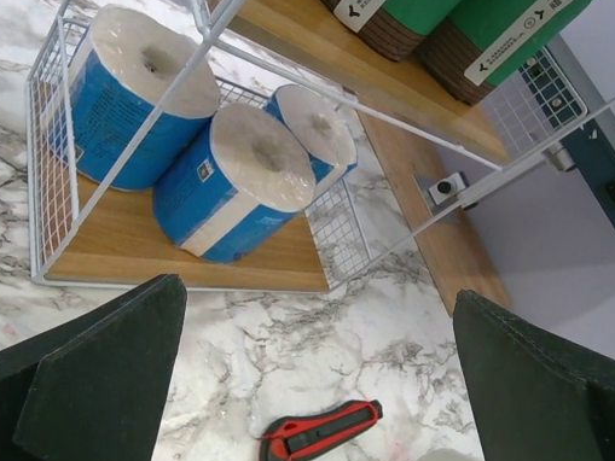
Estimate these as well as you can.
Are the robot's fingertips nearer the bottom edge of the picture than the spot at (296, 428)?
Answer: No.
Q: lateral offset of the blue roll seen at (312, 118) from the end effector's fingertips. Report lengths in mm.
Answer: Left: 15 mm.
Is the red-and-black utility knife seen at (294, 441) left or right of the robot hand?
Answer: Left.
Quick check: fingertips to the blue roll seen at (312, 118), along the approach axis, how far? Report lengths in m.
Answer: 0.334 m.
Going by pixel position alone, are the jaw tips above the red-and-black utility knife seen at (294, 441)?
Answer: Yes.
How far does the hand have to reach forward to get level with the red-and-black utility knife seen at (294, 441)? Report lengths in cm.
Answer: 4.6 cm.
